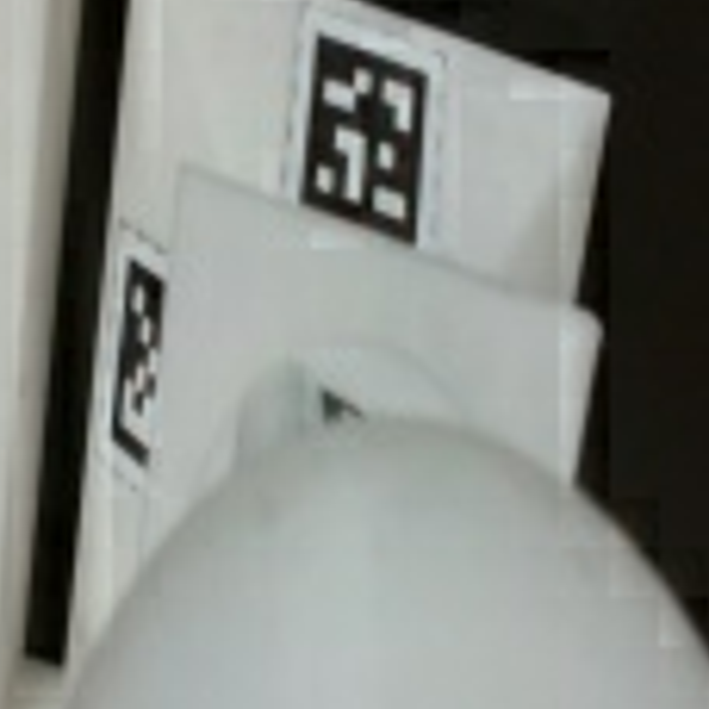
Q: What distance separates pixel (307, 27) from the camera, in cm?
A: 17.6 centimetres
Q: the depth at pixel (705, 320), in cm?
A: 19.8 centimetres
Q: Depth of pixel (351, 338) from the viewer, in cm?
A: 12.7 centimetres
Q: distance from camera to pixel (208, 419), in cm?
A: 12.8 centimetres
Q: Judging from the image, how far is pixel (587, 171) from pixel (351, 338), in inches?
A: 2.9 inches
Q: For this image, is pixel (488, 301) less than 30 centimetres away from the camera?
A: yep
